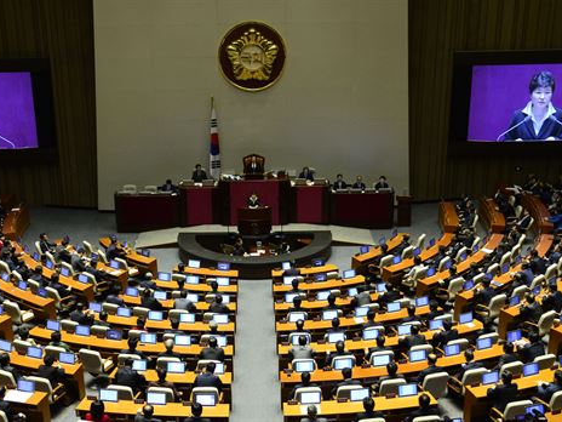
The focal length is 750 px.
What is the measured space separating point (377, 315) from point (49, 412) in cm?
651

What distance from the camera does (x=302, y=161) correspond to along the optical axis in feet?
80.4

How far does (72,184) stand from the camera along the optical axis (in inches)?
998

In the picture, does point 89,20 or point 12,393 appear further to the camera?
point 89,20

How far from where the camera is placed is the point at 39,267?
17.5 metres

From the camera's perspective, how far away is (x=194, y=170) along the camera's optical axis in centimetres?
2424

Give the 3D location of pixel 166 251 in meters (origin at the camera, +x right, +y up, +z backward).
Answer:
(-3.25, -1.15, -21.05)

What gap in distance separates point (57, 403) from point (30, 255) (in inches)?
305

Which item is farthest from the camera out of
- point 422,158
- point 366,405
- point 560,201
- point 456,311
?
point 422,158

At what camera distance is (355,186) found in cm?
2295

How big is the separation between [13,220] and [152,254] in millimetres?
4337

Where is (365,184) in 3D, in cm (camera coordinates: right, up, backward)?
(277, 86, -2470)

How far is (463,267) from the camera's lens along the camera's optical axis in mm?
17452

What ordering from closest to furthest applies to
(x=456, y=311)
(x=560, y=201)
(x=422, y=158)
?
(x=456, y=311) → (x=560, y=201) → (x=422, y=158)

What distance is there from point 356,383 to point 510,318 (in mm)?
4207

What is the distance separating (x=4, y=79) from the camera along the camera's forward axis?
2351 centimetres

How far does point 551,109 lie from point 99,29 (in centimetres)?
1451

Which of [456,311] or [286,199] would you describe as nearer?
[456,311]

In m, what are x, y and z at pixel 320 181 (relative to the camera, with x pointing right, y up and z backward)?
(1.20, 0.91, -22.84)

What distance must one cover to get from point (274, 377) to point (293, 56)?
504 inches

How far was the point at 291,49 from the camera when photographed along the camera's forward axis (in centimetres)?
2348

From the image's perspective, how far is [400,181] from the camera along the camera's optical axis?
81.3ft

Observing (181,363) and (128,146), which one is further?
(128,146)
